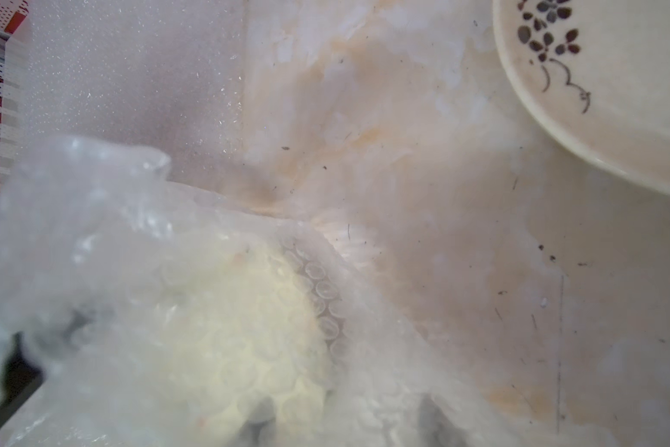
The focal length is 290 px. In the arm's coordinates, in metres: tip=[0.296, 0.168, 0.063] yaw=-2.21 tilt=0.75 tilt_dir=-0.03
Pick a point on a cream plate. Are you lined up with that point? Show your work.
Cream plate: at (628, 76)
Where the gripper would land if lowered straight down: (394, 377)
Offset right in the picture ≈ 0.095 m
Offset up in the picture ≈ 0.115 m
Picture right, in the arm's axes = (cos(yaw), sin(yaw)) = (cos(-2.21), sin(-2.21)) = (-0.597, -0.803)
Picture up, in the arm's axes = (-sin(yaw), cos(yaw)) = (0.803, -0.597)
Move = offset right × picture right + offset up × picture up = 0.095 × (-0.597, -0.803) + 0.115 × (0.803, -0.597) = (0.036, -0.145) m
Goal = tip + move = (0.296, 0.168) + (0.036, -0.145) = (0.332, 0.023) m
Length of the move = √(0.036² + (-0.145)²) = 0.149 m
Lined up (within 0.02 m)? 0.149 ≥ 0.02, so no
